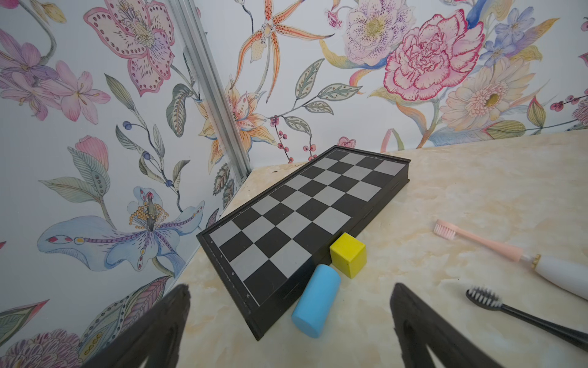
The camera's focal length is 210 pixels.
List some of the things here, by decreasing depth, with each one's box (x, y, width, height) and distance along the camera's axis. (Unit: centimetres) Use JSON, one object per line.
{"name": "black white chessboard", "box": [198, 146, 212, 194], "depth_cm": 24.3}
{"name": "yellow cube", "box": [330, 233, 37, 45], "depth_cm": 22.5}
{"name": "blue cylinder", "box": [292, 264, 49, 74], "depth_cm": 18.6}

